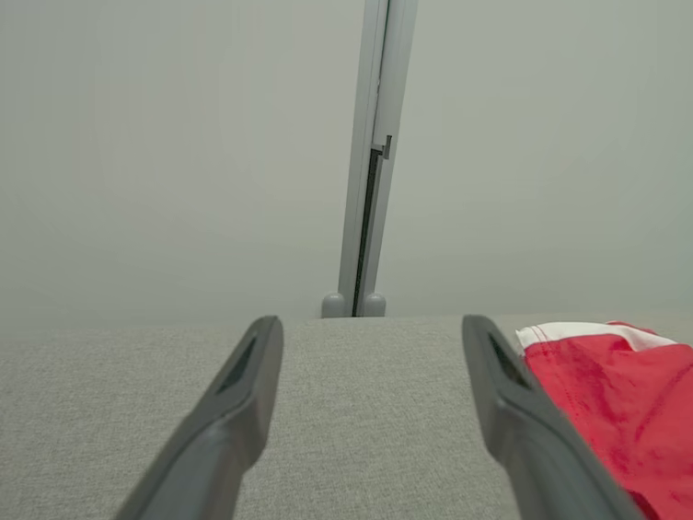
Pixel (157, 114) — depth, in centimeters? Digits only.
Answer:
61.6
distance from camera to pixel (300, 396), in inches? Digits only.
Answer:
12.0
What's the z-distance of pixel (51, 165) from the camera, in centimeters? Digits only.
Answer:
61.3
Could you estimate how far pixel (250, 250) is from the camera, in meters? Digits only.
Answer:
0.710
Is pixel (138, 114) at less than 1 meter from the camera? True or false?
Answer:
True
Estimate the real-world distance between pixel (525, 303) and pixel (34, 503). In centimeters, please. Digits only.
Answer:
79.9
